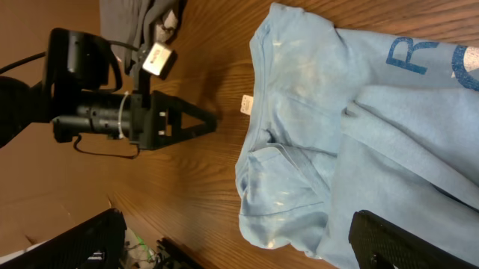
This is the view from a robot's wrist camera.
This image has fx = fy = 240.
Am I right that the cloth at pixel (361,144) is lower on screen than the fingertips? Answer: No.
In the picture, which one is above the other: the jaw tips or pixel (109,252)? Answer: In the picture, the jaw tips are above pixel (109,252).
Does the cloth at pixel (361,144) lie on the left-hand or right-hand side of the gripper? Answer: Right, as far as I can tell.
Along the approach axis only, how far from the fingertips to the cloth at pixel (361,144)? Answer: Around 10.3 centimetres to go.
